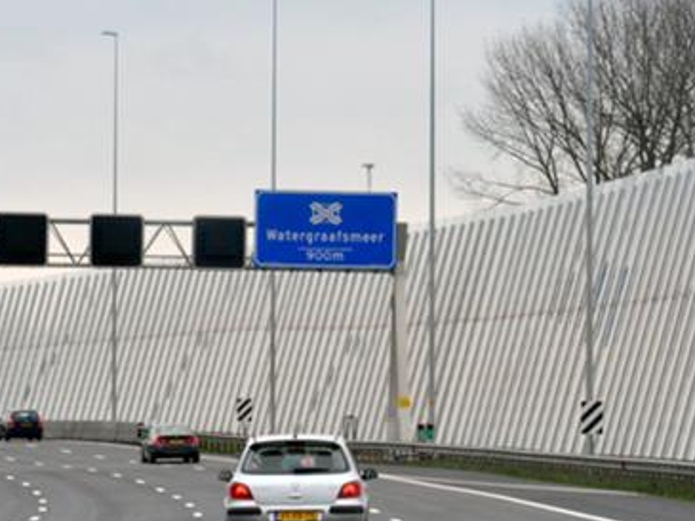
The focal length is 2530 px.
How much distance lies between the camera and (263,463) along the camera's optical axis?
2927 centimetres

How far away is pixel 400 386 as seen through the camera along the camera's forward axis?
77371 mm

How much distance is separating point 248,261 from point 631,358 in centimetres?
1341

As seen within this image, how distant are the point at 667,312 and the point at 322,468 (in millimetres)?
47333

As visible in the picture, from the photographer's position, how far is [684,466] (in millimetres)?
51762

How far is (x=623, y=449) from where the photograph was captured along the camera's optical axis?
7671 cm

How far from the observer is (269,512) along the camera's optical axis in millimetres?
28824

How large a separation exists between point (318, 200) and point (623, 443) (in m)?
13.0

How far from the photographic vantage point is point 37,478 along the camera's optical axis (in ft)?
218

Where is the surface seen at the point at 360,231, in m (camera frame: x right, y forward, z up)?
(0.38, 71.42, 0.83)

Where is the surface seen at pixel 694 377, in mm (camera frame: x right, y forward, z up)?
(9801, 71205, -3311)

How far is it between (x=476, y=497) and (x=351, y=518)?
22759 mm

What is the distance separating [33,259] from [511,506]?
1032 inches

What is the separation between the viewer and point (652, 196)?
7974 centimetres

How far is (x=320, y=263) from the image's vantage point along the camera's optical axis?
7118cm

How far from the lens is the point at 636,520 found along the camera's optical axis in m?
39.5

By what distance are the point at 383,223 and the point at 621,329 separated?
11178mm

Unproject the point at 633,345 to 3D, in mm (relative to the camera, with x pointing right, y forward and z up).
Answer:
(8784, 77499, -2605)
